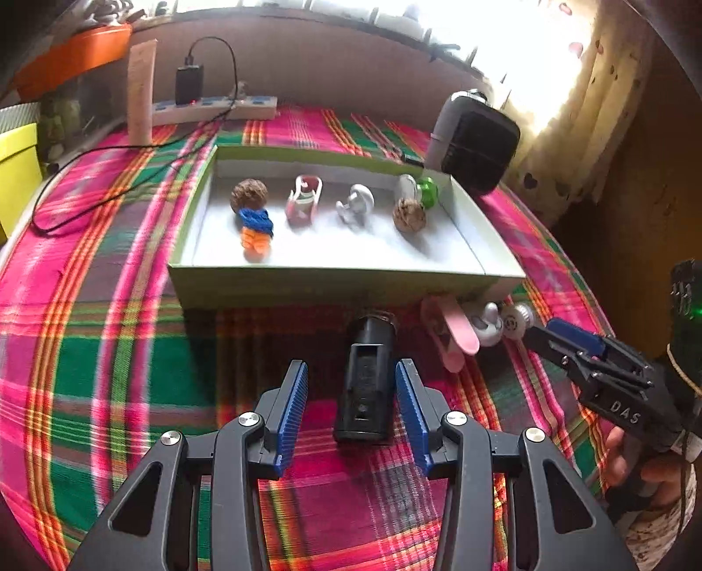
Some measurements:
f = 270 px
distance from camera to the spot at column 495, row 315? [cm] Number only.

16.1

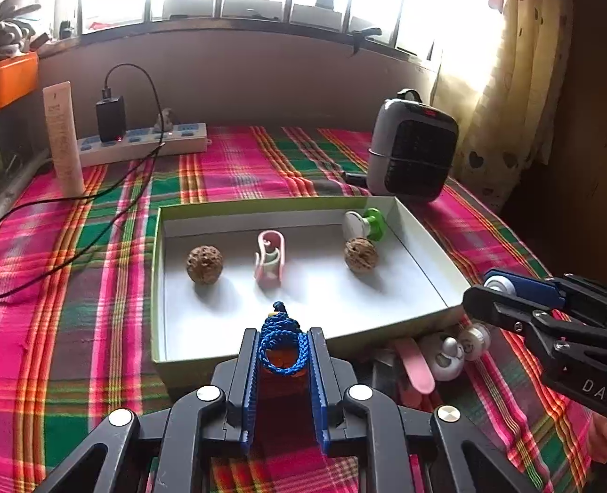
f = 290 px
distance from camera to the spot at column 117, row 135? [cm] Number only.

35.4

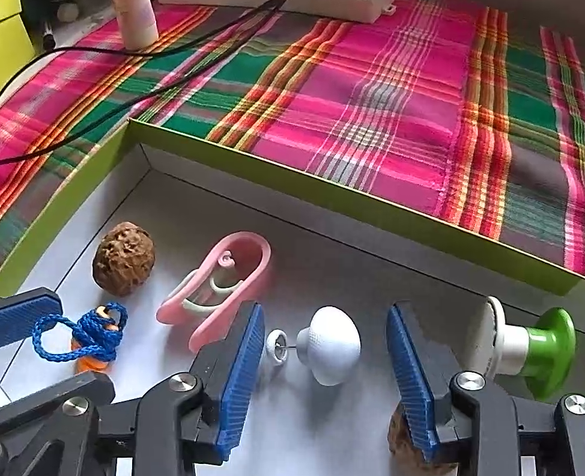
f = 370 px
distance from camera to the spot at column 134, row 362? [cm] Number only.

13.3

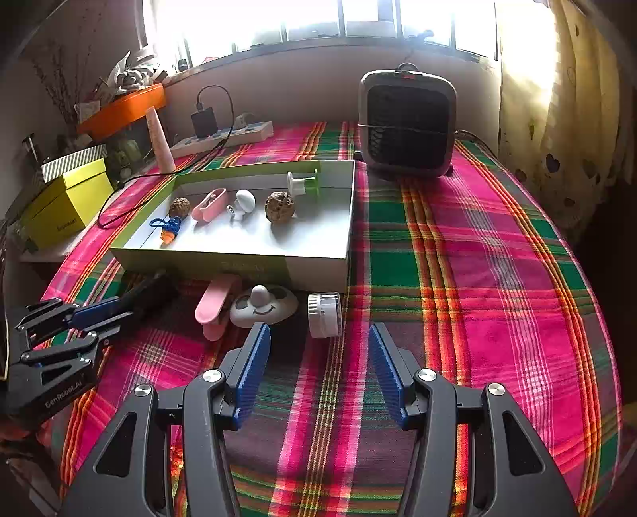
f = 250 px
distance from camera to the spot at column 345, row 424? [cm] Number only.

11.2

